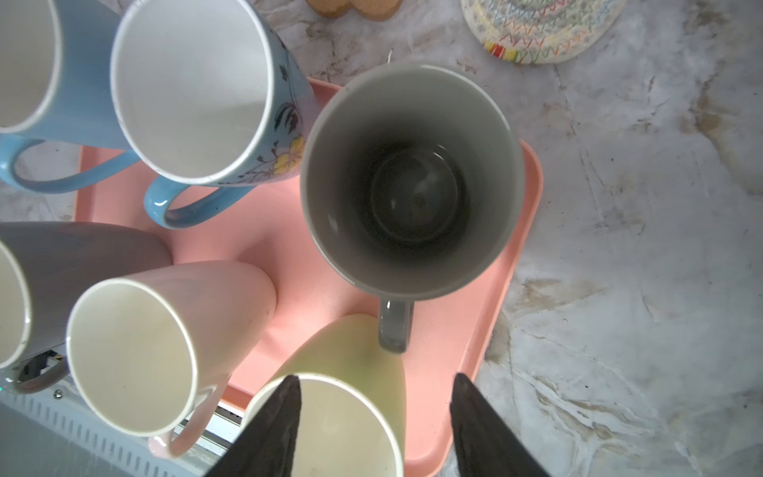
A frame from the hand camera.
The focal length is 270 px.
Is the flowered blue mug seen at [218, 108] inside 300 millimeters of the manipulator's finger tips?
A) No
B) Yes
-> B) Yes
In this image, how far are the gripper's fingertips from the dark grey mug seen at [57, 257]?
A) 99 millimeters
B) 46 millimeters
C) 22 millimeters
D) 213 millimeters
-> D) 213 millimeters
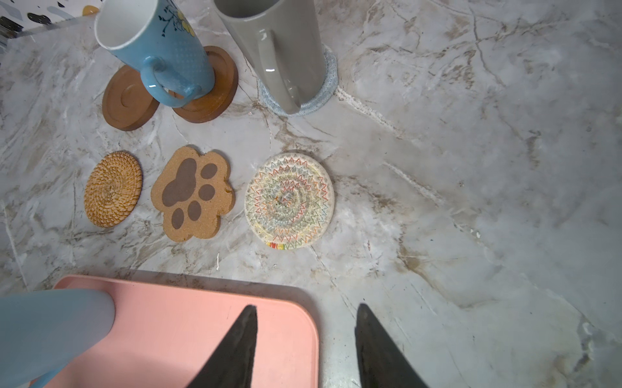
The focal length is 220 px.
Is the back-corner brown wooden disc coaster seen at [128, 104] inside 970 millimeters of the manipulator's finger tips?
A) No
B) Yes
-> B) Yes
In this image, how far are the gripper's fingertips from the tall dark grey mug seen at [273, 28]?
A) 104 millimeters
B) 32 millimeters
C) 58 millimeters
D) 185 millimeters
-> D) 185 millimeters
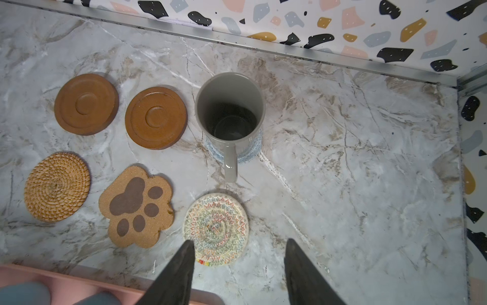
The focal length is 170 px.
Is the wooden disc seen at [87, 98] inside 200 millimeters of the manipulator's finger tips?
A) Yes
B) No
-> B) No
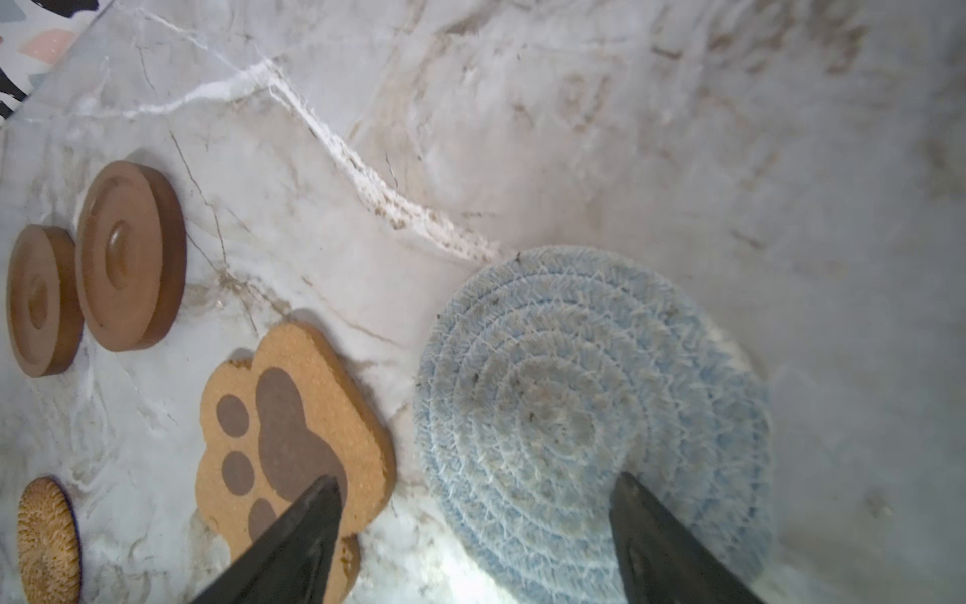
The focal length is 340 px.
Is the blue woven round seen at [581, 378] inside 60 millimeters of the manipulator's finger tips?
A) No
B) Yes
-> B) Yes
